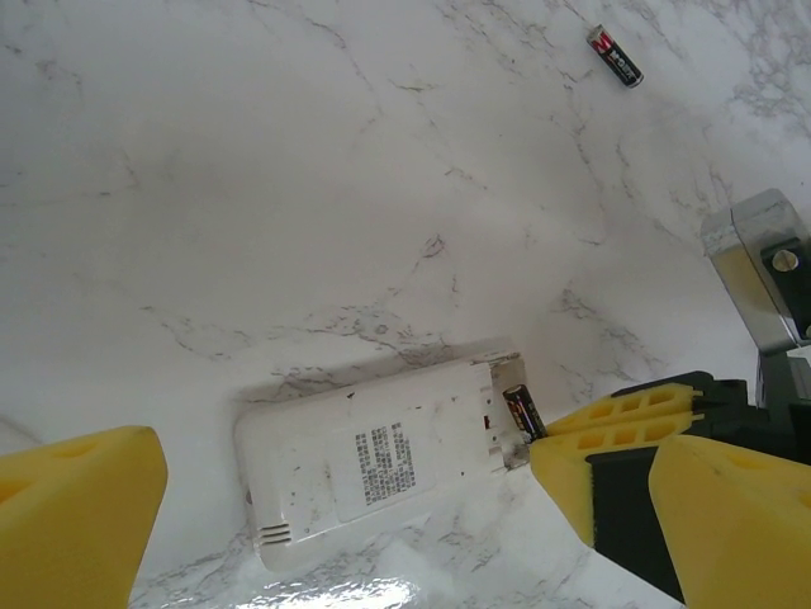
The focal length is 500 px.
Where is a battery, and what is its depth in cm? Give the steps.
Position in the image: (601, 41)
Opposite edges: (591, 30), (637, 84)
Size in the image = √((637 - 591)² + (84 - 30)²) = 71 px
Actual size ≈ 4.3 cm
Depth = focal length × actual size / size in the image = 500 × 4.3 / 71 = 30.3 cm
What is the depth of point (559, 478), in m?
0.182
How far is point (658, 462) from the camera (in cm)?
9.4
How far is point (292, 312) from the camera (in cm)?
18.3
